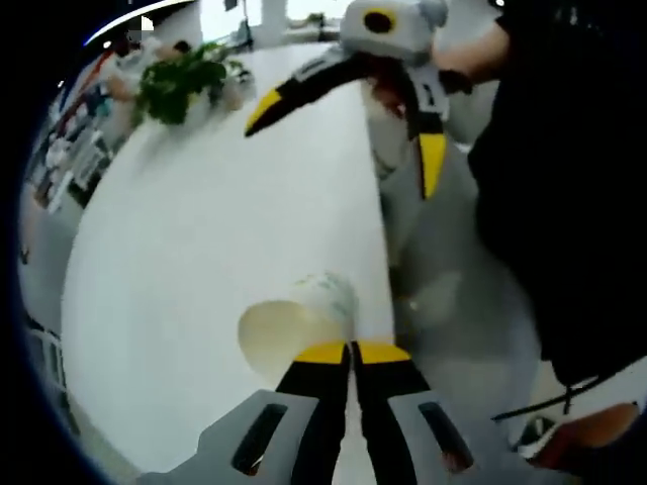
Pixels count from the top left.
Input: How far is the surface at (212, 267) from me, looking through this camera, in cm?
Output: Maybe 30.9 centimetres.
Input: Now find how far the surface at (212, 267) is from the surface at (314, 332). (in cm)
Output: It comes to 29.5 centimetres.
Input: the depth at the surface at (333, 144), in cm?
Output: Somewhere near 44.3 centimetres.
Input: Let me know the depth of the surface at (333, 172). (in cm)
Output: Its depth is about 40.4 centimetres.
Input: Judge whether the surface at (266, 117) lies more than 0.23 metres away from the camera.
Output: no
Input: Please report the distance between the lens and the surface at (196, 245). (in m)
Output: I'd say 0.324 metres.
